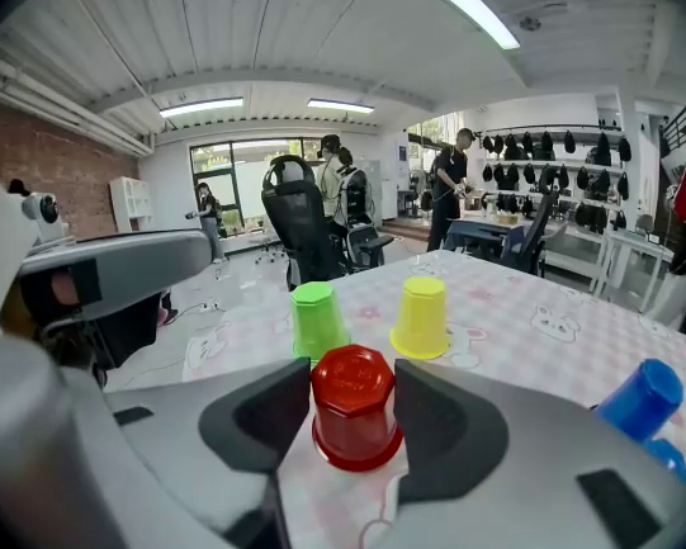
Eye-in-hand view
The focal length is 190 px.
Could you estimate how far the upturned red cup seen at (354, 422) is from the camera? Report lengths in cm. Around 8 centimeters.
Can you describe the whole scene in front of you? My gripper is at a red upturned cup on a table with a patterned cloth, with green, yellow and blue cups nearby. Behind the table is a bright white room with office chairs, several people and a brick wall on the left. Shelves and racks holding dark items stand on the right.
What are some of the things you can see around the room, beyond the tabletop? People, office chairs, shelves, windows, ceiling lights
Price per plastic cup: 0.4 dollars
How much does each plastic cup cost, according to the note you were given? 0.4 dollars
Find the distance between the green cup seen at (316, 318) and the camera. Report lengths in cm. That's 19 centimeters.
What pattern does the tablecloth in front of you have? It has a pale pink and white checked pattern with cartoon animal drawings.
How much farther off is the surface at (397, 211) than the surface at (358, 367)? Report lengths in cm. 517 centimeters behind.
